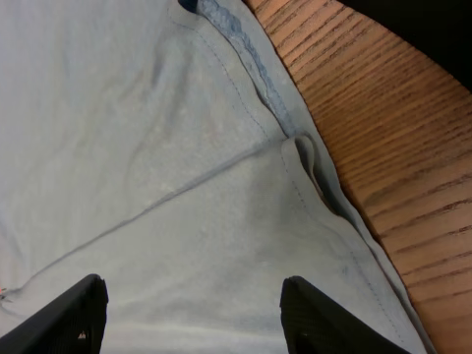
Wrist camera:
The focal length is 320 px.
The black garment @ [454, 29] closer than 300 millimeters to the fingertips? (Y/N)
Y
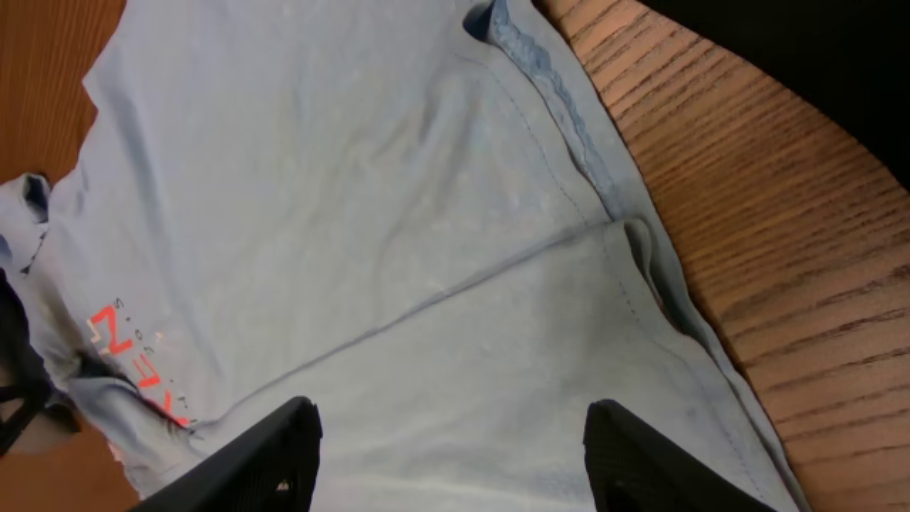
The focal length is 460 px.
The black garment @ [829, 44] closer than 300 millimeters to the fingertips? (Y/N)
Y
